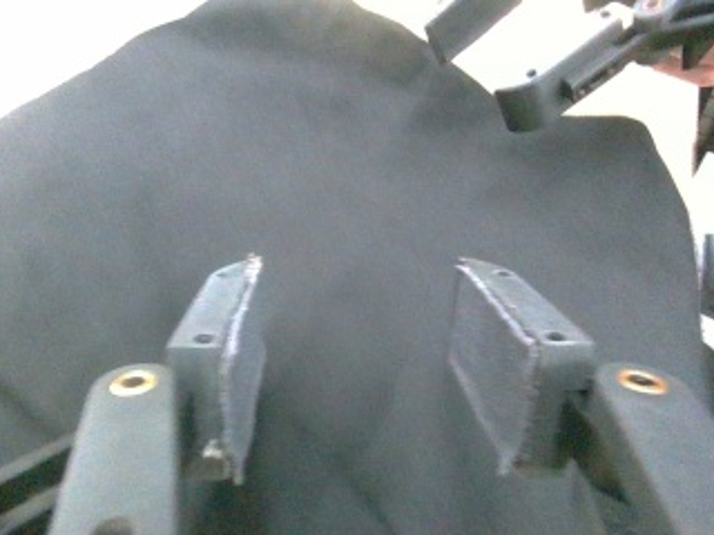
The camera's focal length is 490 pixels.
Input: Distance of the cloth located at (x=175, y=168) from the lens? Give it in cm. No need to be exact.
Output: 22 cm
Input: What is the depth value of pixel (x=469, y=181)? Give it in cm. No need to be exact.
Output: 27 cm
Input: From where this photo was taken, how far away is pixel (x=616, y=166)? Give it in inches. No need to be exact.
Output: 12 in
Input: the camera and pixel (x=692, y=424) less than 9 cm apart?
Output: yep
